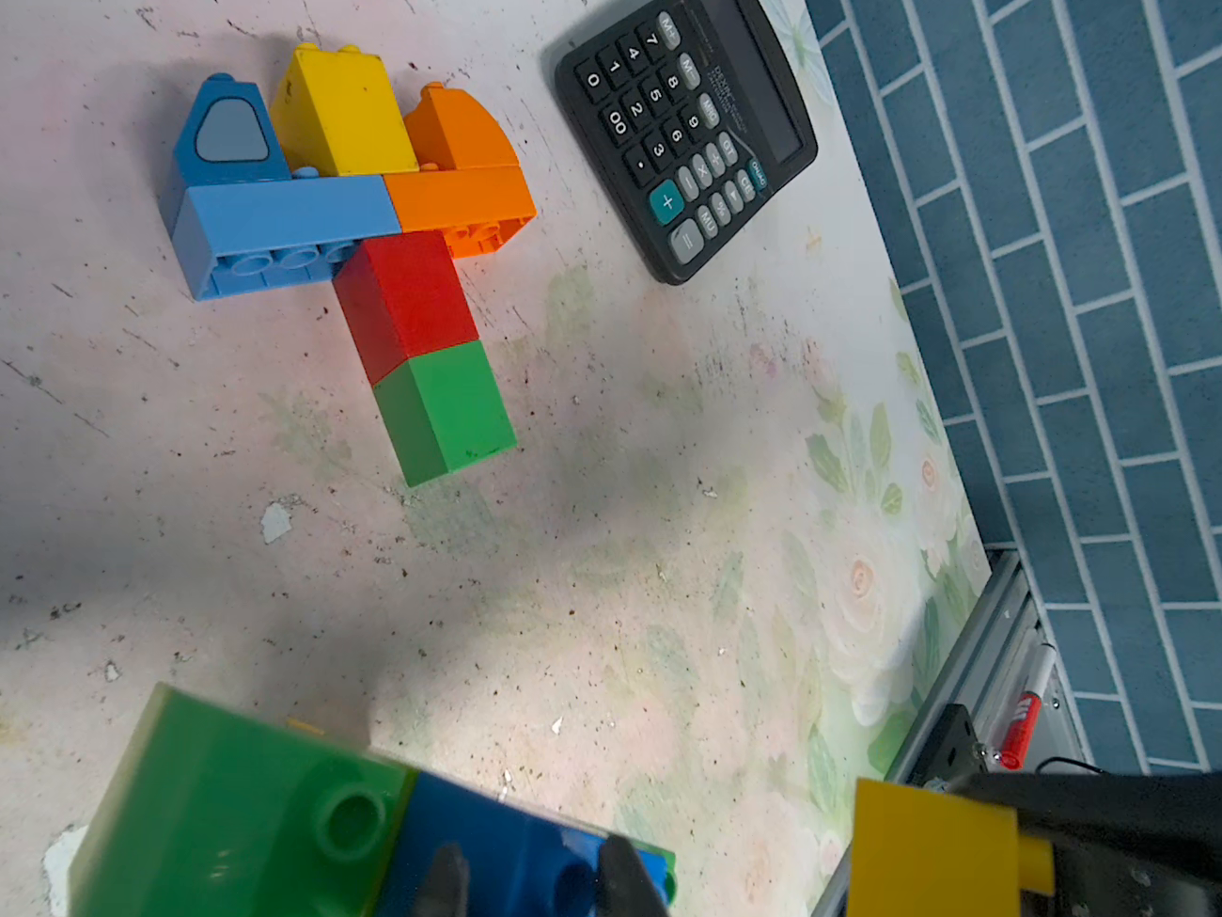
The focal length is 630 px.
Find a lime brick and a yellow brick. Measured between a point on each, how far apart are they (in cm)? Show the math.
Lime brick: pixel (436, 396), depth ≈ 21.4 cm
Yellow brick: pixel (336, 114), depth ≈ 20.5 cm
Difference across the image ≈ 9.1 cm
Depth difference = 21.4 - 20.5 = 0.9 cm
Distance = √(difference across the image² + depth difference²) = √(9.1² + 0.9²) = 9.1 cm
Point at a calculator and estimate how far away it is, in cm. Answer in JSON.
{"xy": [681, 102], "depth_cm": 33.8}
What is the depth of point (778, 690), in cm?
35.4
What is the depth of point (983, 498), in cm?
60.0
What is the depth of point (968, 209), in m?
0.524
